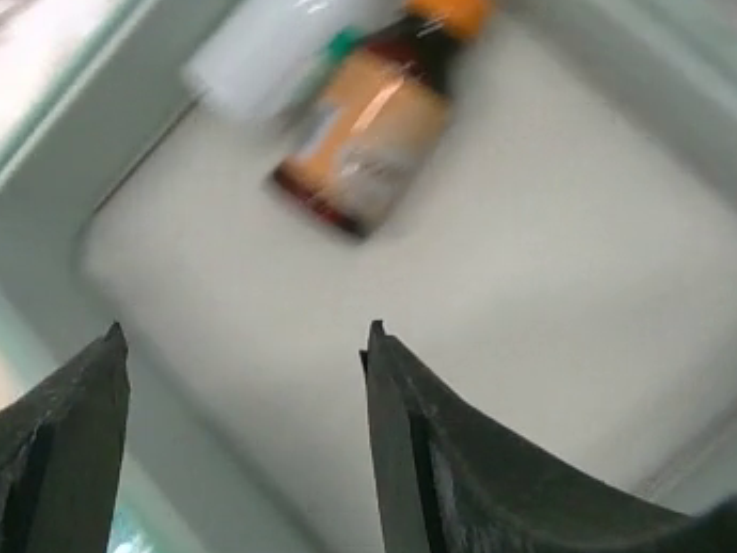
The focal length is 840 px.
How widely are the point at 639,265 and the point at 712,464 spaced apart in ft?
0.247

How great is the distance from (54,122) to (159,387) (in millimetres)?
122

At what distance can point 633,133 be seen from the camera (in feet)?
1.039

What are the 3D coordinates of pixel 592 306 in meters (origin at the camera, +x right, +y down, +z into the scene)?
(0.082, 0.011, 0.321)

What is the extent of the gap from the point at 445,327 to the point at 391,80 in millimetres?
100

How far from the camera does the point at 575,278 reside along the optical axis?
32.2cm

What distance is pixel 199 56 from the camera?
310mm

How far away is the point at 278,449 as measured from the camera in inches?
13.86

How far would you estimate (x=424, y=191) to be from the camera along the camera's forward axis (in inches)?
13.11

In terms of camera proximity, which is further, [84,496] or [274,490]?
[274,490]

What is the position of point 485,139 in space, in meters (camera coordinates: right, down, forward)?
(0.044, -0.053, 0.327)

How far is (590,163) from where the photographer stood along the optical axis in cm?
32.0

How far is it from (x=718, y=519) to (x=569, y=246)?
11.37 inches

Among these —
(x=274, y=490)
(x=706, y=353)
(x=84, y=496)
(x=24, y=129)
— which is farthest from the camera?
(x=274, y=490)

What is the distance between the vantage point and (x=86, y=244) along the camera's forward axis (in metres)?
0.363

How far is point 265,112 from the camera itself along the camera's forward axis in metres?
0.310

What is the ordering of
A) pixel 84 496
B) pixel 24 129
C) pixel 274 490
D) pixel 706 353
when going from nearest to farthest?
pixel 84 496 → pixel 24 129 → pixel 706 353 → pixel 274 490

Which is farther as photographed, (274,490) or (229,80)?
(274,490)

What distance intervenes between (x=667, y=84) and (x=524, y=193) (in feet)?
0.242

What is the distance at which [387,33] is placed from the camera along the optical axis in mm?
297

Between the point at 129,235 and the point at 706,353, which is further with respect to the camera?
the point at 129,235

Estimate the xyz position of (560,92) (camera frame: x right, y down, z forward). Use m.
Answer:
(0.071, -0.069, 0.321)

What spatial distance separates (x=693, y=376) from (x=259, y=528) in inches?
6.65
